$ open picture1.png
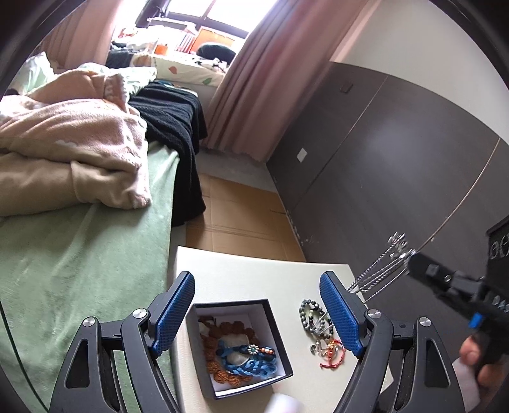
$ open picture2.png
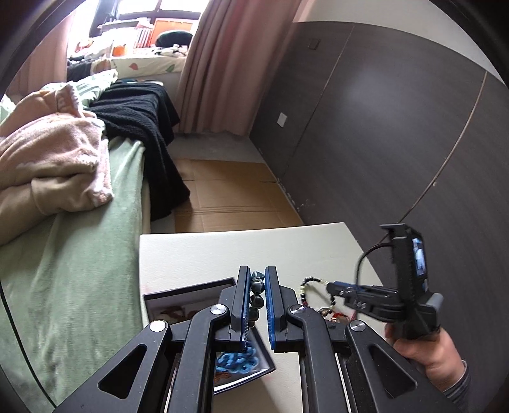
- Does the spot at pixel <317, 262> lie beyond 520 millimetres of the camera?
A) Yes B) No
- B)
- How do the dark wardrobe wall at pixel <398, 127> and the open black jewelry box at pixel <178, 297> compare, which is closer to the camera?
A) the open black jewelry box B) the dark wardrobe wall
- A)
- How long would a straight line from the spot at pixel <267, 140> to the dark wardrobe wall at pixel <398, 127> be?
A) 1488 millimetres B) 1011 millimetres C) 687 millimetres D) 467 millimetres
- B)
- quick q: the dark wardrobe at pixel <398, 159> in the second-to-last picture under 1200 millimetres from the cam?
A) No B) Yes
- B)
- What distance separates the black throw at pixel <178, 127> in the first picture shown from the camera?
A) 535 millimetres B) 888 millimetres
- A)
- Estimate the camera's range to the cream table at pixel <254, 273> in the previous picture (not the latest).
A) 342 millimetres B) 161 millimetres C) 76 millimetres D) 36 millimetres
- A)
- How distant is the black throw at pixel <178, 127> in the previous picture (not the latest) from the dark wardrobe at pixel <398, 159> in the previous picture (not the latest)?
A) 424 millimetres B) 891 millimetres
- B)
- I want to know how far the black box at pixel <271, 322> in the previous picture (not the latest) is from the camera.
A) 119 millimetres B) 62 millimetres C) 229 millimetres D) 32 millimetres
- C)
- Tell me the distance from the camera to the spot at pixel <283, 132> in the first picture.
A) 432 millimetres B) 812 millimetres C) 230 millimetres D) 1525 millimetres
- D)
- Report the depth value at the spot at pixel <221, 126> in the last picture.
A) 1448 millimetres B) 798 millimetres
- A)
